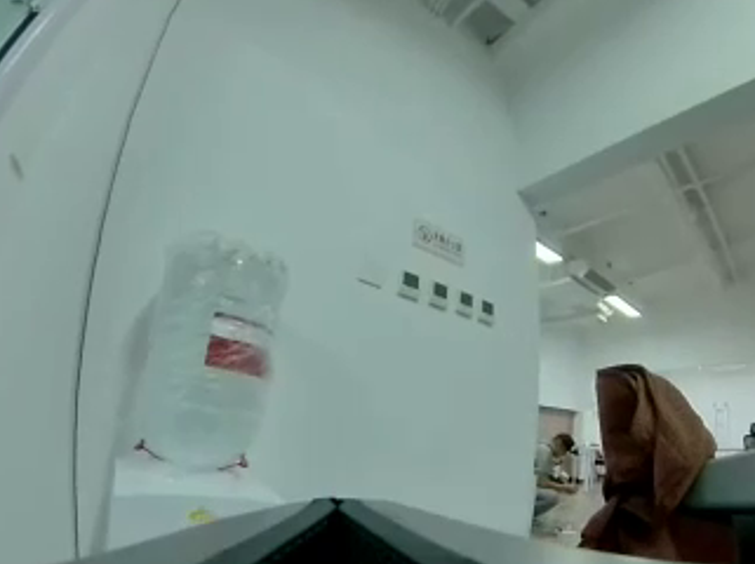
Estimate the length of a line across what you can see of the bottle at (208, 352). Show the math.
Physical span: about 22.7 cm
Endpoints: (149, 342), (270, 363)
Apparent span = sqrt((270 - 149)^2 + (363 - 342)^2) = 123 px
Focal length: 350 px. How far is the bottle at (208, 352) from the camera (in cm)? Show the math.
Depth = focal length * physical span / apparent span = 350 * 22.7 / 123 = 64.6 cm
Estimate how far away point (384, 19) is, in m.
1.30
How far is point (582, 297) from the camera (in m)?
3.94
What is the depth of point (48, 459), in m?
0.63
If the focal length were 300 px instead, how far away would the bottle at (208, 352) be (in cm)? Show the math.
Depth = focal length * physical span / apparent span = 300 * 22.7 / 123 = 55.4 cm
